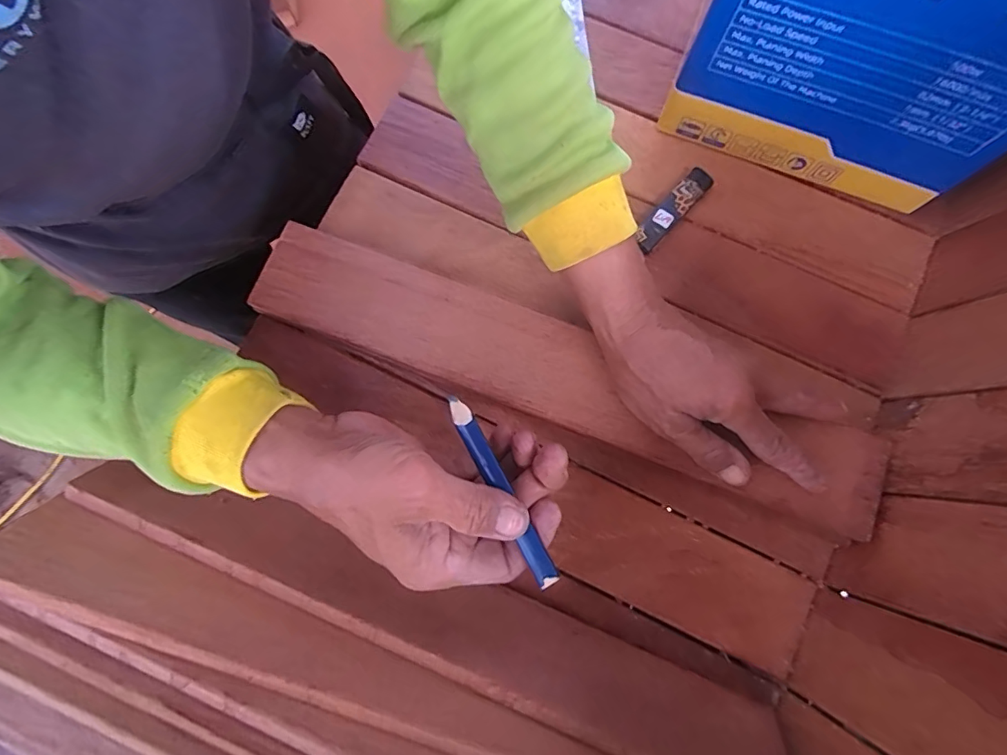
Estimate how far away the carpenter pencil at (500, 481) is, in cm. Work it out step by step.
Opposite edges: (452, 396), (551, 585)
Actual size parallel to the image plane ≈ 10.7 cm
Size in the image = √((551 - 452)² + (585 - 396)²) = 213 px
Focal length ≈ 490 px
Depth = focal length · actual size / size in the image = 490 · 10.7 / 213 = 24.6 cm
